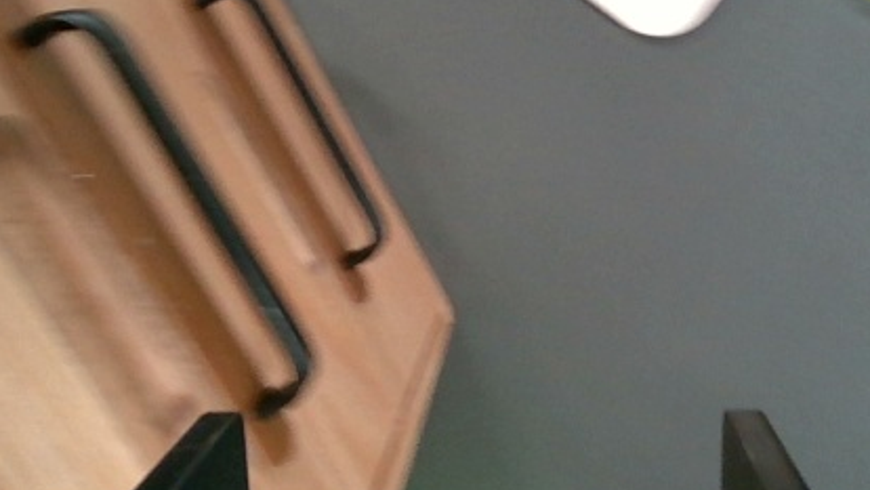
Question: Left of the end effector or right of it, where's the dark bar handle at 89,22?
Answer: Left, that's it.

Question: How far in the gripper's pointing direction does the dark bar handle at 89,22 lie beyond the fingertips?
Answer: Still 5.2 in.

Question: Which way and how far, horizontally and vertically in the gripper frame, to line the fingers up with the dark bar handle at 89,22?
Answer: It's 5.6 in to the left and 3.2 in up in the gripper's frame.

